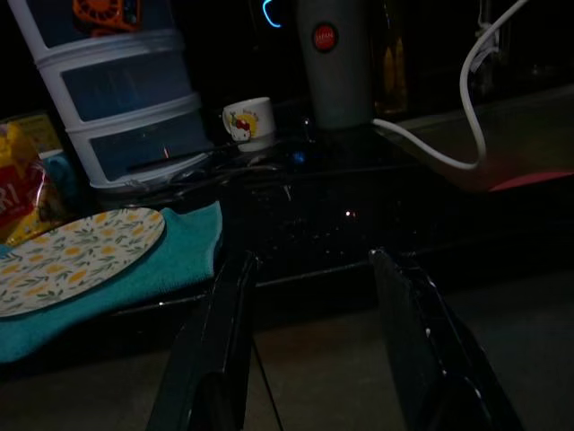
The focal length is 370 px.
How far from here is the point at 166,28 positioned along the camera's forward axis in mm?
619

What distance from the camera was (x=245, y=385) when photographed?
0.08 m

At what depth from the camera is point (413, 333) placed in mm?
77

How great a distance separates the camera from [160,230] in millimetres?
395

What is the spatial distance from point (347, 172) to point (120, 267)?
28.3 cm

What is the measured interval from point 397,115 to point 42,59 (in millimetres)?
615

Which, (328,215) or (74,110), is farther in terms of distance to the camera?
(74,110)

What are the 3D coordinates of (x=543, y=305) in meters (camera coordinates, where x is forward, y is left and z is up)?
(0.338, -0.237, -0.086)

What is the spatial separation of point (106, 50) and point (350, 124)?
41.8 cm

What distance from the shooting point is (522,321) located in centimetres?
34.6

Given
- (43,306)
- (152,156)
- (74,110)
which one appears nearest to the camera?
(43,306)

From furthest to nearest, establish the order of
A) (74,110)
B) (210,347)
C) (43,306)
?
(74,110)
(43,306)
(210,347)

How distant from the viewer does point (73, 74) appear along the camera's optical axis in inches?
21.91

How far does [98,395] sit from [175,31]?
1.800 feet

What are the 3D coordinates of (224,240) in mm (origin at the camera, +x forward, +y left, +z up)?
(365, 64, -26)

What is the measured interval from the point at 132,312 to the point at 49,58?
1.483ft

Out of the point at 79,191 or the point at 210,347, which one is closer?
the point at 210,347

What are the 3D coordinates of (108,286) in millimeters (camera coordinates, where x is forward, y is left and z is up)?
(313, 155, -63)

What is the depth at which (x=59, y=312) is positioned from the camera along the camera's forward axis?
0.963 ft

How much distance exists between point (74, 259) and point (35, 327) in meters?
0.11

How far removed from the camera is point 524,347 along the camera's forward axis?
0.36m

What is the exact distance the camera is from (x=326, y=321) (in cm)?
32.9

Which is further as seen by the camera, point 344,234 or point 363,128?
point 363,128
